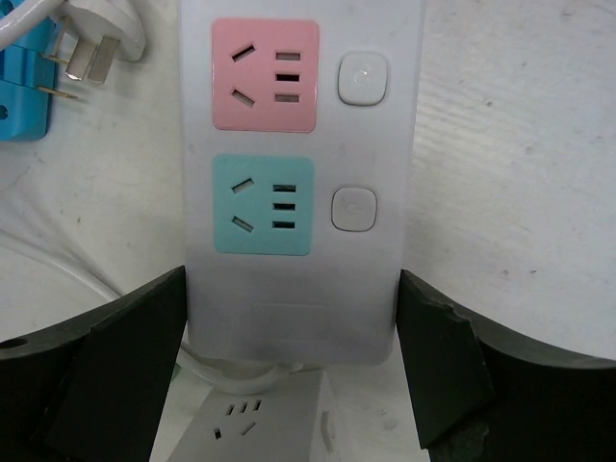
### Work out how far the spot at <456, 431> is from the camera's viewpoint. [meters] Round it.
I'd say 0.09 m.

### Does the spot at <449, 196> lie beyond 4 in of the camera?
yes

